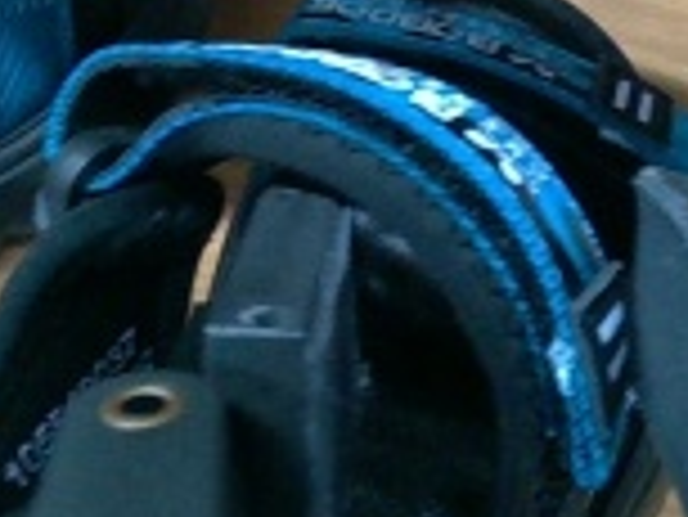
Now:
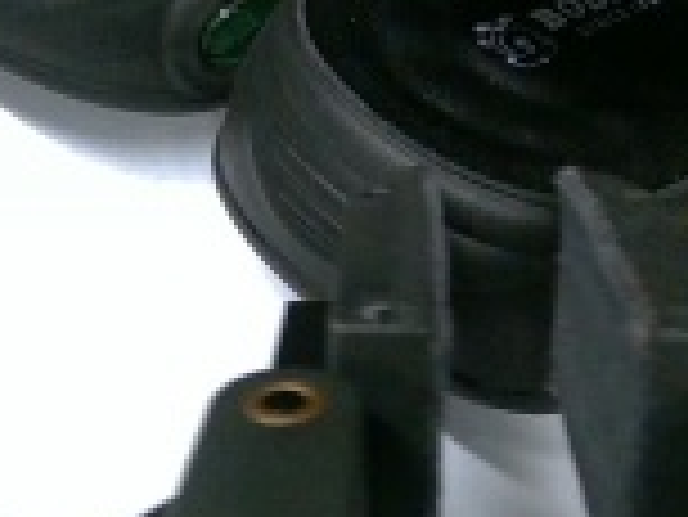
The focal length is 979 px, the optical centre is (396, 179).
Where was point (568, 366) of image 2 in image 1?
on the gripper
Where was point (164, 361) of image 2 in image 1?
out of view
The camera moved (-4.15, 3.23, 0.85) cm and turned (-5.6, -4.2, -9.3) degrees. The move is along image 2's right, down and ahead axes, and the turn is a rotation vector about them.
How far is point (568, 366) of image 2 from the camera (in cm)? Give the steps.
In image 1: it moves with the camera, so can't triangulate
Depth ≈ 8.7 cm
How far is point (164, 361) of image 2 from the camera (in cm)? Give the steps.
In image 1: out of view, so can't triangulate
Depth ≈ 14.3 cm
